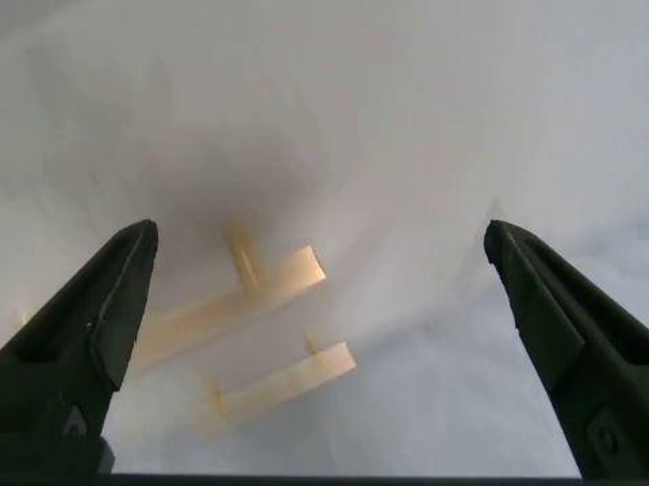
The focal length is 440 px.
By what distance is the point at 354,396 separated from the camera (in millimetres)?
600

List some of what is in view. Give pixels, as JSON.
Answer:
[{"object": "gold handle", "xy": [246, 304]}]

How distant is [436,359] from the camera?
604 mm

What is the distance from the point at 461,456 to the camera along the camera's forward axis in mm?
559

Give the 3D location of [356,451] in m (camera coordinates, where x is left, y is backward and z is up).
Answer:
(-0.040, -0.575, -0.269)

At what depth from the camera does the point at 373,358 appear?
0.61 metres

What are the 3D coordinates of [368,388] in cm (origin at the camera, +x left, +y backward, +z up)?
(-5.8, -60.2, -19.5)

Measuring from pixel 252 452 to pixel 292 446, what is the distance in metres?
0.06

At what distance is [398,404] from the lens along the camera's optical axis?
59.0 cm

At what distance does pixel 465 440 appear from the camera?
565mm

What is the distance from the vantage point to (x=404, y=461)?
0.56 metres

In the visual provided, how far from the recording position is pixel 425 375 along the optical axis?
599 mm
